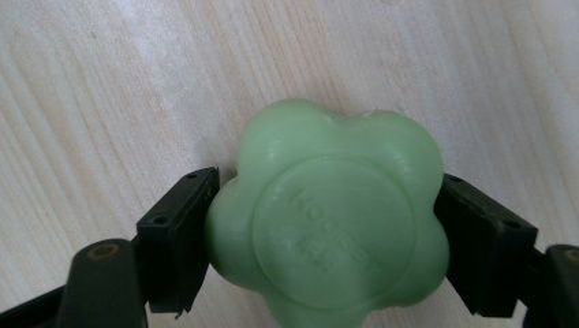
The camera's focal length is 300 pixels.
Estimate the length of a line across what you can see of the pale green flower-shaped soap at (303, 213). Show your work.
Physical size ≈ 5.0 cm
Edge pixels: (208, 213), (432, 213)
Size in the image = 432 - 208 = 224 px
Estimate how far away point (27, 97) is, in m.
0.100
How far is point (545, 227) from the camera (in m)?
0.106
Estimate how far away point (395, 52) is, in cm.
9.5
